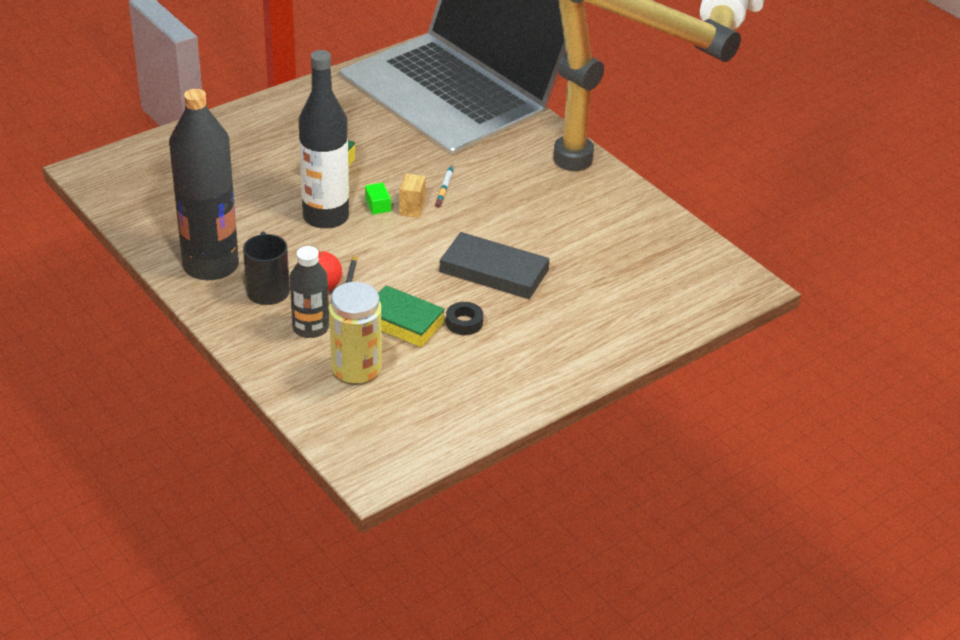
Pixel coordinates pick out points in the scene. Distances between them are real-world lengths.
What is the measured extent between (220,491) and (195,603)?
292 mm

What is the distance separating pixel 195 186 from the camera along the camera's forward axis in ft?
7.742

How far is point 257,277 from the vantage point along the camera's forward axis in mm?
2404

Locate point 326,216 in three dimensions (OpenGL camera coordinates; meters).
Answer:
(-0.247, 0.166, -2.570)

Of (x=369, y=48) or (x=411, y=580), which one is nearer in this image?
(x=411, y=580)

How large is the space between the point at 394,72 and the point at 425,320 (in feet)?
2.348

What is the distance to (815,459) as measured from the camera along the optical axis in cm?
341.3

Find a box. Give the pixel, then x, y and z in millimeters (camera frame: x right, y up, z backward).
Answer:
(494, 265), at (23, 85, -2489)

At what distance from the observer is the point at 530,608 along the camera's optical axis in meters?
3.079

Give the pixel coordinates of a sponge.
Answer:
(409, 316)

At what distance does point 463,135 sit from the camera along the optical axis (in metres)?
2.781

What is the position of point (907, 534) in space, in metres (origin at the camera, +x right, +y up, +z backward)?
(0.871, -0.437, -3.260)

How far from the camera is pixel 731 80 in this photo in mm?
4546

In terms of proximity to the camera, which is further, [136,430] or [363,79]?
[136,430]

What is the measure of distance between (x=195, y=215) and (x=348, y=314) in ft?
1.089

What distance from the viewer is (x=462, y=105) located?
9.353ft

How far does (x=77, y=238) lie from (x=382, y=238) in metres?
1.557

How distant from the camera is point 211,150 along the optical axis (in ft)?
7.642
